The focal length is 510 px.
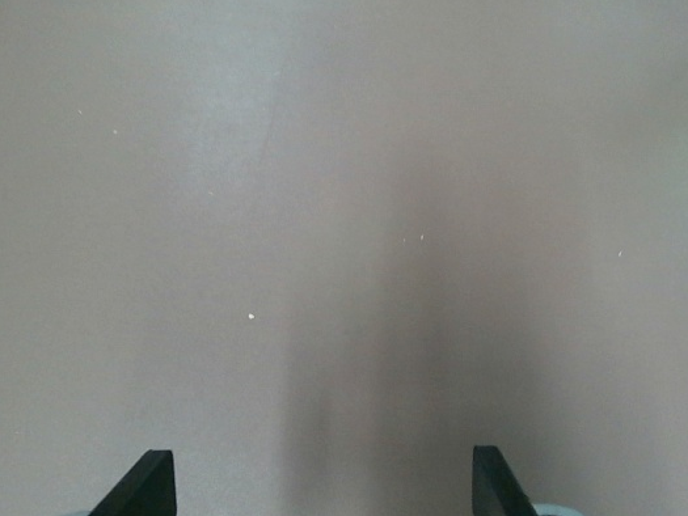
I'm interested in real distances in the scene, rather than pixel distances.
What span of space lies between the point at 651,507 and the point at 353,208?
313 mm

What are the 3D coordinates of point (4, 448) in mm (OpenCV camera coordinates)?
(-219, 123, 328)

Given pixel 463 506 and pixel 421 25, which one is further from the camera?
pixel 421 25

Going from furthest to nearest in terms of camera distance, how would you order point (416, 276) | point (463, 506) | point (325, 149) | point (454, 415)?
1. point (325, 149)
2. point (416, 276)
3. point (454, 415)
4. point (463, 506)

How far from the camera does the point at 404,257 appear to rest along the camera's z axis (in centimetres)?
40.7

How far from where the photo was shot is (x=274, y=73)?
1.523 feet

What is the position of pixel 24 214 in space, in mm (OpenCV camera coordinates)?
(-243, -33, 391)

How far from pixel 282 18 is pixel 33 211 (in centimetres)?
27.9

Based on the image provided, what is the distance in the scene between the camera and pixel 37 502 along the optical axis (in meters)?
0.318

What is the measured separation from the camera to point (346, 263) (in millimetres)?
400

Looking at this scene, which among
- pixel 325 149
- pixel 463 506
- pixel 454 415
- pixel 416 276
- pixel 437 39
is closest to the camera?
pixel 463 506

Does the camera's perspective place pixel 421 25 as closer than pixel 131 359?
No

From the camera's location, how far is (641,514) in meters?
0.347

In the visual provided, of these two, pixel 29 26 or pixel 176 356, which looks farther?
pixel 29 26

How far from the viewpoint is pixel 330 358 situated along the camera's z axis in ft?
1.216

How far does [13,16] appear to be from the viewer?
46.1 cm

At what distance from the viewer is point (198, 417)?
1.137ft

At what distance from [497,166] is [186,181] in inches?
10.45

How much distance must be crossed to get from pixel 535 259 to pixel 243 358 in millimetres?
247

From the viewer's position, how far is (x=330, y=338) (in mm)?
376

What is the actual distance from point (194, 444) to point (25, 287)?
6.66 inches

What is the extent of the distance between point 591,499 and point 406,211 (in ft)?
0.837

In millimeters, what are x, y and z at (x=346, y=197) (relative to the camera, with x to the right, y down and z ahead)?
(2, -50, 423)
